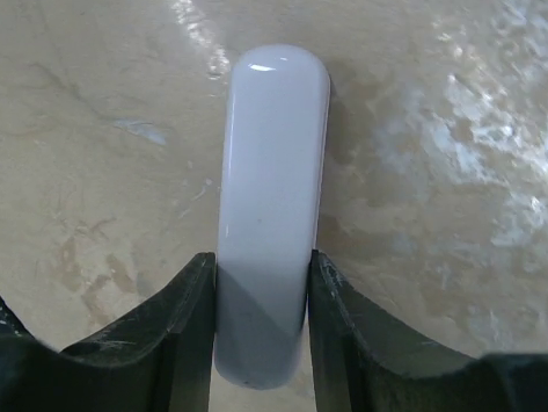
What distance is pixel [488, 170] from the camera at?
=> The camera is separated from pixel [488, 170] by 152 mm.
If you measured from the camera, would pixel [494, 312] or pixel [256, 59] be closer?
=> Between pixel [494, 312] and pixel [256, 59], the one closer to the camera is pixel [256, 59].
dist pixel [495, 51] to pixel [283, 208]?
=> A string stretched from pixel [495, 51] to pixel [283, 208] would measure 84 mm.
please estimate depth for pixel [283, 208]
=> Looking through the camera, pixel [283, 208] is about 126 mm away.
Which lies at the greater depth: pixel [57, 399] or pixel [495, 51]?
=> Comparing pixel [57, 399] with pixel [495, 51], the object at greater depth is pixel [495, 51].
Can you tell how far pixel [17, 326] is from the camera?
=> The distance between the lens and pixel [17, 326] is 221 mm.
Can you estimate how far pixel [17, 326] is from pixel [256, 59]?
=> The segment joining pixel [256, 59] and pixel [17, 326] has a length of 185 mm.
